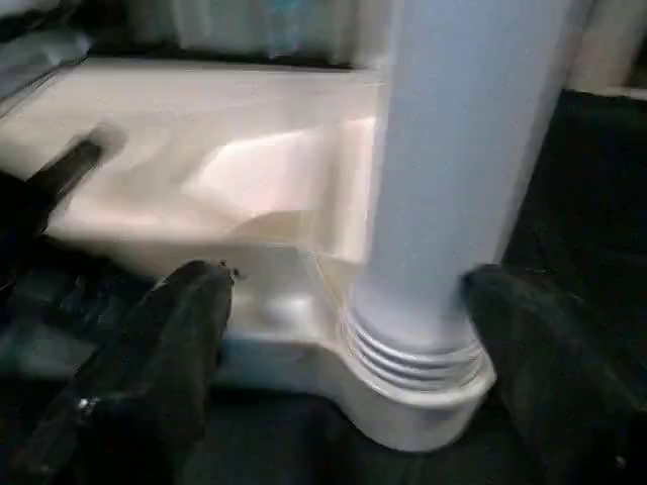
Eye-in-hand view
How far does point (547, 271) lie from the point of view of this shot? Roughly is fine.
0.23 meters.

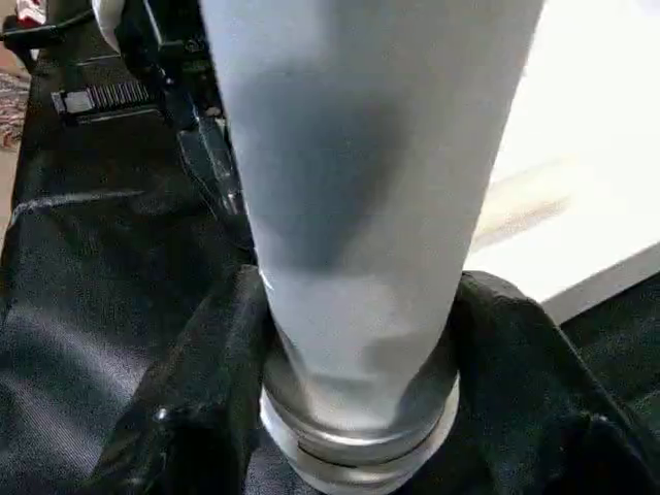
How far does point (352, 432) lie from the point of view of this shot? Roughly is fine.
0.09 meters.

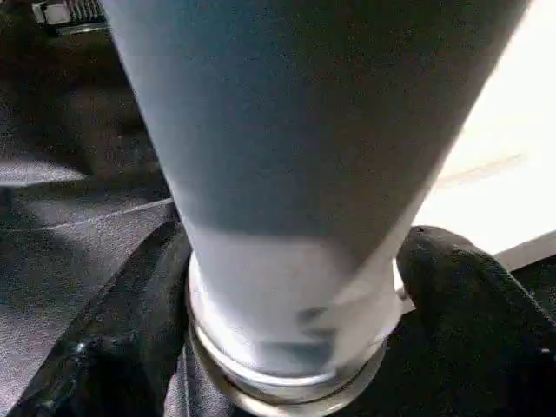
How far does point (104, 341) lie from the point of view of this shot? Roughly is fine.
0.06 meters.

